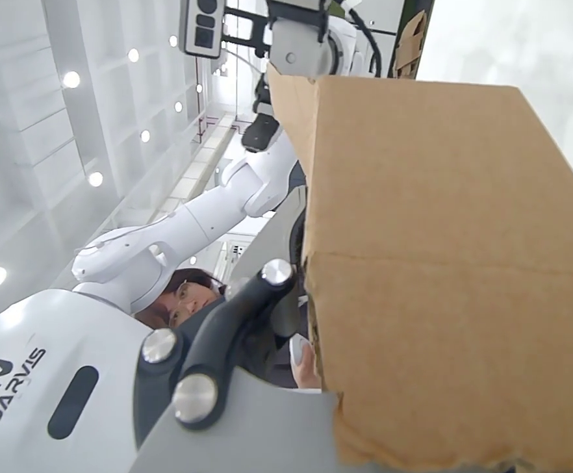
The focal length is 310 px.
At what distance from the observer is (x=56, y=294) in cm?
44.6

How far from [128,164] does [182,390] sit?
21.781ft

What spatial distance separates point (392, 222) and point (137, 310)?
0.575 m

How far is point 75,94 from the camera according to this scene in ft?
15.429

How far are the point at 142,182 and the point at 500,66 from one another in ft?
21.776

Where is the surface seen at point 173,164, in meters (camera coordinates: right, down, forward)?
(-2.418, -1.559, 6.721)

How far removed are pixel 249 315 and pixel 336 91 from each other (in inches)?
3.02

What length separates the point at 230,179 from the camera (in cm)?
54.4

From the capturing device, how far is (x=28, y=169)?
14.465ft

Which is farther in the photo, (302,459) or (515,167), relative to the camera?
(515,167)

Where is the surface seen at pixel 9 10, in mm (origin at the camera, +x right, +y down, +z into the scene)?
(-3509, -2765, 3545)

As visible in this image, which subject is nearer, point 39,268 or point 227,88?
point 39,268

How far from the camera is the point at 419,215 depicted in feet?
0.239

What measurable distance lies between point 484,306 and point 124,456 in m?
0.403

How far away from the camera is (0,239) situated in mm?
4229

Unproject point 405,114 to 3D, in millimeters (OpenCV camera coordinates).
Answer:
(38, -40, 94)

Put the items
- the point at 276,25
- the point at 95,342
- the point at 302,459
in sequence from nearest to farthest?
the point at 302,459 → the point at 276,25 → the point at 95,342

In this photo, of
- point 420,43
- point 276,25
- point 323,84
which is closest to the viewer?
point 323,84

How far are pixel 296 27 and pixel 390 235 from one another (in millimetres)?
213

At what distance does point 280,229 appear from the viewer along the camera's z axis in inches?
4.02

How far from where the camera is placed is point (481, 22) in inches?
13.00

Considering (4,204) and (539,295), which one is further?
(4,204)

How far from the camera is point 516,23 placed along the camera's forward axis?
0.268 metres
